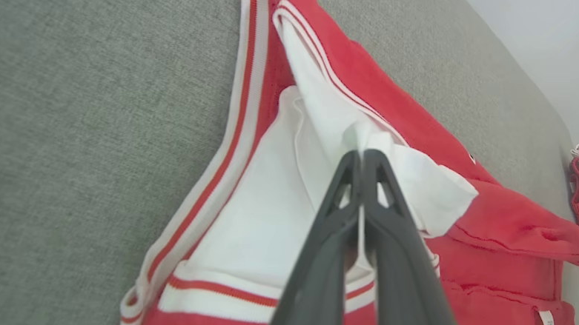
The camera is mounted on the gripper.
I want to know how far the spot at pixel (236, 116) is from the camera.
206 mm from the camera.
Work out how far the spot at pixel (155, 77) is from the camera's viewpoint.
188 mm, roughly.
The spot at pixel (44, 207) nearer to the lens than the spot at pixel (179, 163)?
yes
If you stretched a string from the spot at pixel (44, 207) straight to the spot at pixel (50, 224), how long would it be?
Roughly 7 mm in a straight line.
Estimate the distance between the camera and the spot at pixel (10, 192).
It's 151 mm away.
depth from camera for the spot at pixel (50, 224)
I'd say 157 mm.
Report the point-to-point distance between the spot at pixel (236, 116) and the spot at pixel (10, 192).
Just about 99 mm.
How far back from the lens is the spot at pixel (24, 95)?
Somewhere near 158 mm.
